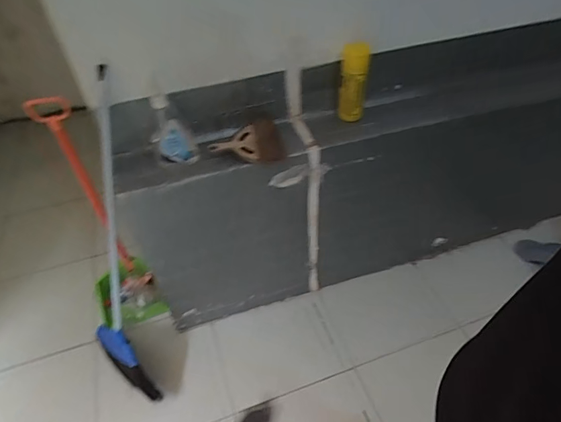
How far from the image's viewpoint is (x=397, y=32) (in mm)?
899

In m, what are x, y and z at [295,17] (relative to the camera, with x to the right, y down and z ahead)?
(0.028, -0.363, 0.732)

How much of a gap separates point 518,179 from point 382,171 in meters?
0.608

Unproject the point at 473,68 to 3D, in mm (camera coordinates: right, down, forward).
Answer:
(523, -387, 1061)

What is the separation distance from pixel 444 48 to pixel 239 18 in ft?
1.846

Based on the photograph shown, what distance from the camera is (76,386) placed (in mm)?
1203

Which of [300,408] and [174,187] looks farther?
[300,408]

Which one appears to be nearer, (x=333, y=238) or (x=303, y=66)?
(x=303, y=66)

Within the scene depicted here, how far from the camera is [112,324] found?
3.954 ft

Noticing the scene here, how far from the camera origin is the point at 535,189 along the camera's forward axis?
1.436 meters

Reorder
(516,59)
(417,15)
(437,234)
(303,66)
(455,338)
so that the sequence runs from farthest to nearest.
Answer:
(437,234)
(455,338)
(516,59)
(303,66)
(417,15)

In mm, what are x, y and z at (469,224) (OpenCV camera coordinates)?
(705, 51, 1459)

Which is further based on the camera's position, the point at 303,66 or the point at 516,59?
the point at 516,59

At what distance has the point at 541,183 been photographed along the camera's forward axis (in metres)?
1.423

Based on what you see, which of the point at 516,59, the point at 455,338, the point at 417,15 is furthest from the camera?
the point at 455,338

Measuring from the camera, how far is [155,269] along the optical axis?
1142mm

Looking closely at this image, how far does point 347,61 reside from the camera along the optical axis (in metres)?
0.991

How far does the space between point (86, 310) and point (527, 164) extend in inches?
69.52

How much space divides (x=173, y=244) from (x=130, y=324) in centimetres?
42.8

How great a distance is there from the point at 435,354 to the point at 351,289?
0.361 meters

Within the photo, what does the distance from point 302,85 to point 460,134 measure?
478mm

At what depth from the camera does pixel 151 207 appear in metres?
0.963

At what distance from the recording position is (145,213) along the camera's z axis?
0.975 m
